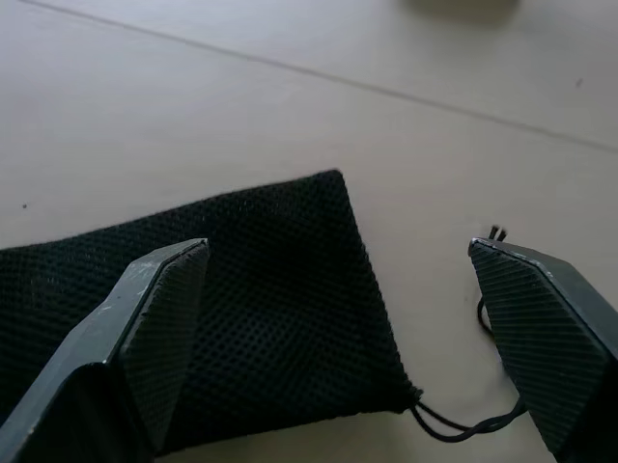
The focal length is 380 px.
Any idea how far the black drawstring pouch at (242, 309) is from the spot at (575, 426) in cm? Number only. 9.5
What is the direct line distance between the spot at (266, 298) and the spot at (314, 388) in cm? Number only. 3.4
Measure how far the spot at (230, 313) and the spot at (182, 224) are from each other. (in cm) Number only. 3.8
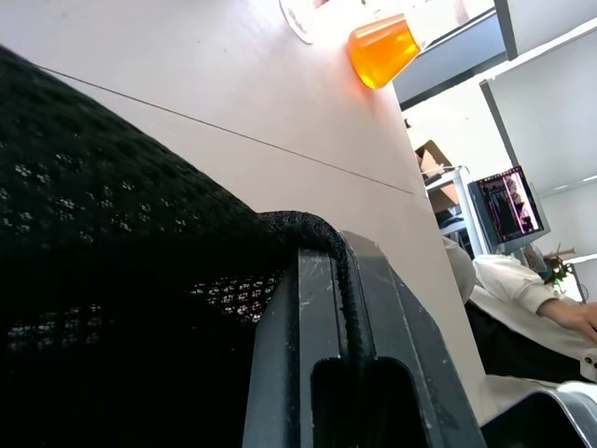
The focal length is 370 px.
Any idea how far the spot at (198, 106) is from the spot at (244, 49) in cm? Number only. 10.9
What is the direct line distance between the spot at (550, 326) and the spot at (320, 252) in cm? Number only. 107.4
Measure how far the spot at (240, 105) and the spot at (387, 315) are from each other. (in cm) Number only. 25.7
